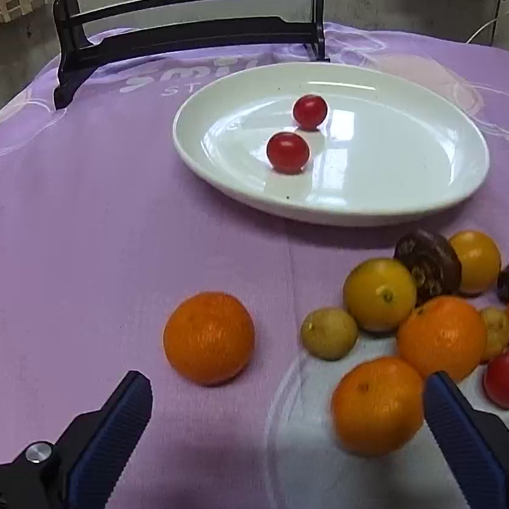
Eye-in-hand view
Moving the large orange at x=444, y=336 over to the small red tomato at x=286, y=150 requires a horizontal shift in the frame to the left.
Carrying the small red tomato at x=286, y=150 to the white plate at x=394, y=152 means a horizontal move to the right in the frame.
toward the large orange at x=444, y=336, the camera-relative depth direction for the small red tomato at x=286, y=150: closer
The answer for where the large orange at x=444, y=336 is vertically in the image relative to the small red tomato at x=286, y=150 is down.
